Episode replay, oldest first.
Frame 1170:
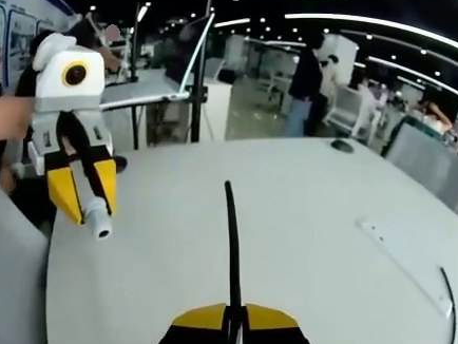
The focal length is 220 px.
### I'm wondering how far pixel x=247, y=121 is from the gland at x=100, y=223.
3524 mm

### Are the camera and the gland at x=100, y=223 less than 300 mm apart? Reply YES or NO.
YES

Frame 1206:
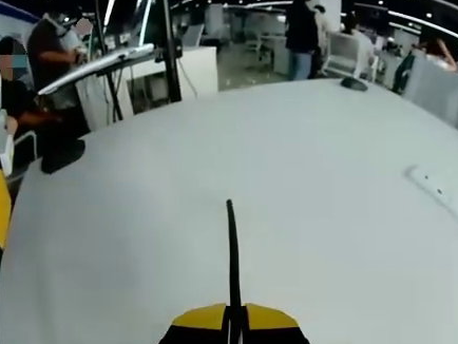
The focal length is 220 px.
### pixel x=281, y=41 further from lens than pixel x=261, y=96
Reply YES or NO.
YES

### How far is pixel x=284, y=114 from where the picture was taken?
422 mm

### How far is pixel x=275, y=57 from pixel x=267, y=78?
580 mm

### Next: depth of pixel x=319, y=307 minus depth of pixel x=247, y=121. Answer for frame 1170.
-3288 mm

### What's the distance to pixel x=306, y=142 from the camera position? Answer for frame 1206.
332 mm

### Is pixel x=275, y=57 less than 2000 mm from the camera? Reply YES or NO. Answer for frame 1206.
NO

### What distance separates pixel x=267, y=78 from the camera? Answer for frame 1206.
3450 mm

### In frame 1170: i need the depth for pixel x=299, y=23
4540 mm

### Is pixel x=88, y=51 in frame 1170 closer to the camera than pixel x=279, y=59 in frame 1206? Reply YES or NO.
YES

